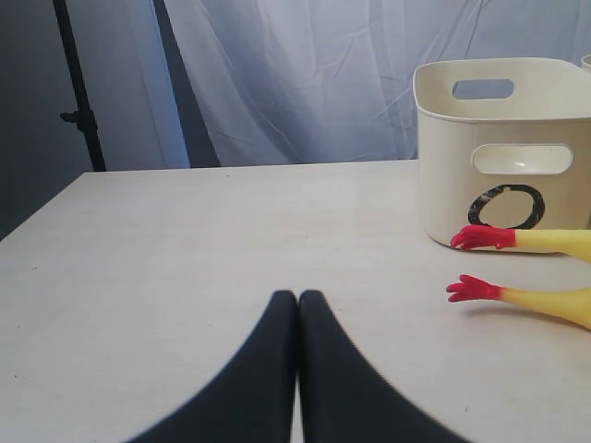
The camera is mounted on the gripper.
[request] What's the straight-line gap from fingertip to the rubber chicken seen at (569, 305) in cm? Leave out the unit.
[reply] 31.4
